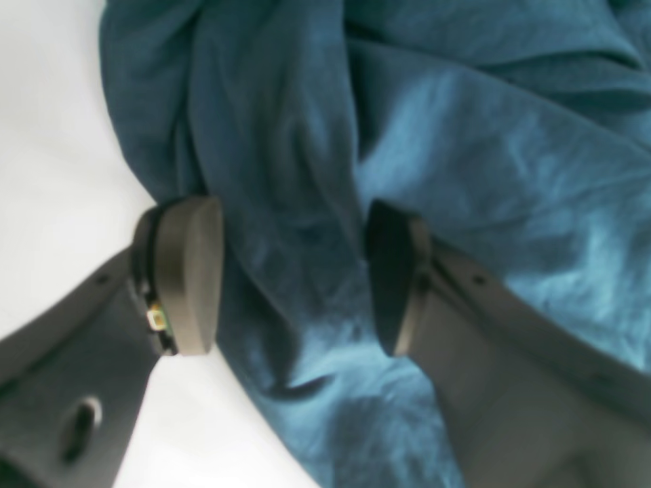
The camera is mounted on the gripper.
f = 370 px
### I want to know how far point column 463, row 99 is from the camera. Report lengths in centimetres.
About 10.8 centimetres from the camera.

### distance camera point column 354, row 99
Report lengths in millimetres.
Depth: 108 millimetres.

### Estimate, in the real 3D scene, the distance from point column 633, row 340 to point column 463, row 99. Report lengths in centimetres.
It comes to 9.1 centimetres.

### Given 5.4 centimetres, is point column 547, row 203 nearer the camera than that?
no

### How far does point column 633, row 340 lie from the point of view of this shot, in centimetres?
Estimated at 12.2 centimetres.

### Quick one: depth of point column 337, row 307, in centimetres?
About 10.6 centimetres.

